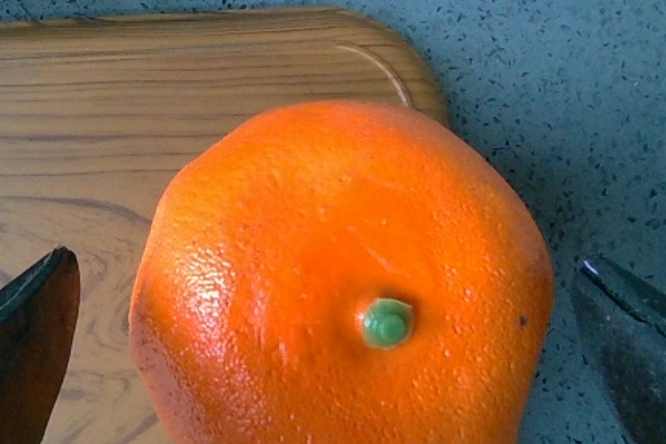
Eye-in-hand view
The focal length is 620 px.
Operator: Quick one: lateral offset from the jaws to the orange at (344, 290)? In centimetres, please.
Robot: right: 0.3
